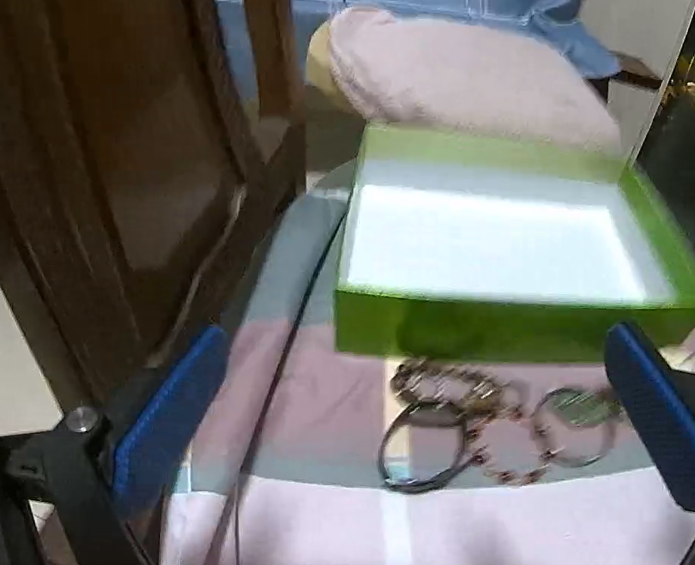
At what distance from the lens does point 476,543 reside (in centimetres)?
23.3

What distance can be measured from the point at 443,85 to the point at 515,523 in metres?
0.427

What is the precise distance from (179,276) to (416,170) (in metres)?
0.281

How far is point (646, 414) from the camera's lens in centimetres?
8.3

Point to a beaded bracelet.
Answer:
(512, 459)

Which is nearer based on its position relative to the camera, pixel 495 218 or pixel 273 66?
pixel 273 66

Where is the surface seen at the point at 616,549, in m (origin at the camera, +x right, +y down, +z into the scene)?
(0.154, 0.178, 0.219)

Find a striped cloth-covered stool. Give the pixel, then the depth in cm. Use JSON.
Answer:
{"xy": [414, 542], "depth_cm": 23.5}

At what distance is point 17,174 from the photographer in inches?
4.37

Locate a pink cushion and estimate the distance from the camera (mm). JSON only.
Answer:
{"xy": [467, 82], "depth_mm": 477}

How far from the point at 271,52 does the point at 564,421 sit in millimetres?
339

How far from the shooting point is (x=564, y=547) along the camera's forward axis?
22.5cm

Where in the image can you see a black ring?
[422, 448]

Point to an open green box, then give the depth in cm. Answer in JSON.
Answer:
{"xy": [512, 323], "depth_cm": 28.3}

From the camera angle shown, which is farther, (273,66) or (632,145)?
(632,145)

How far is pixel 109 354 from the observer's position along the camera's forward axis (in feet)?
0.541

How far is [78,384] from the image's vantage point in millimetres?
154

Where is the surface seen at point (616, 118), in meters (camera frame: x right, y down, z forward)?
(0.756, -0.443, 1.085)

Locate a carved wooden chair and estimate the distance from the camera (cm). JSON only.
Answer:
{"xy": [59, 52], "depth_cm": 11.8}

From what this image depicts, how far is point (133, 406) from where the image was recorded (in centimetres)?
8.3

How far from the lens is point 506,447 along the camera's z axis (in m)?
0.276

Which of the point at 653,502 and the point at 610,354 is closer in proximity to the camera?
the point at 610,354

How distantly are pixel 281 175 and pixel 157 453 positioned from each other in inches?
11.09
